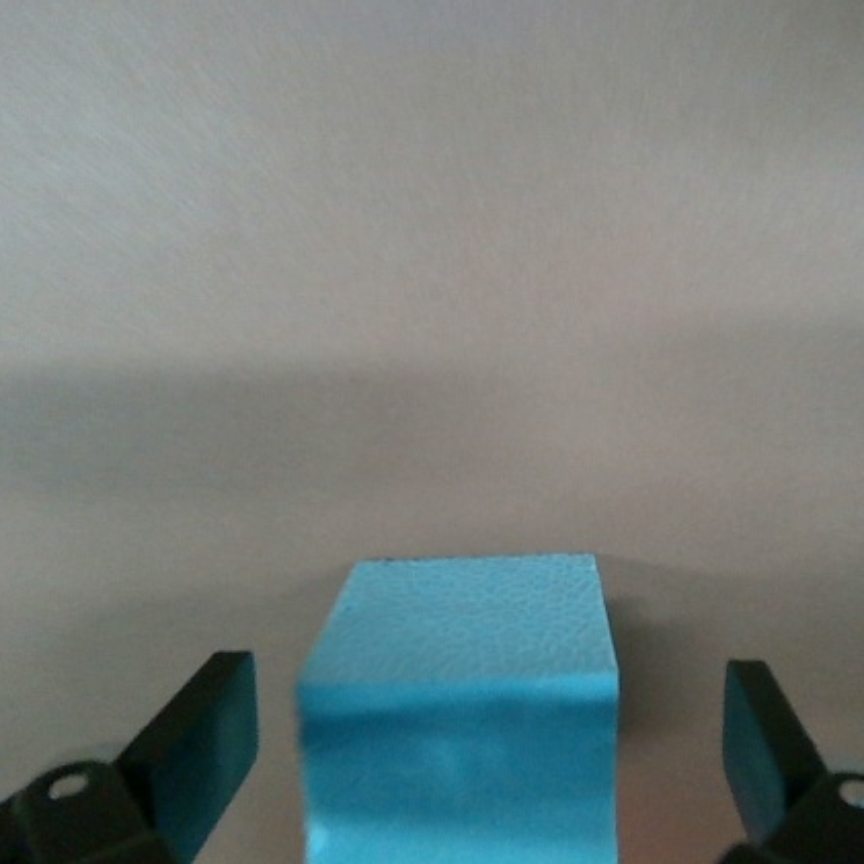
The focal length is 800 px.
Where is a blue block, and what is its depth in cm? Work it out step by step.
Position in the image: (460, 676)
Edge pixels: (300, 718), (616, 718)
Span in pixels = 616 - 300 = 316 px
Actual span ~ 5.6 cm
Depth = focal length * actual span / span in pixels = 800 * 5.6 / 316 = 14.2 cm
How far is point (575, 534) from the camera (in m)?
0.195
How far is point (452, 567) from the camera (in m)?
0.186
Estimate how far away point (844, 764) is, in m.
0.206
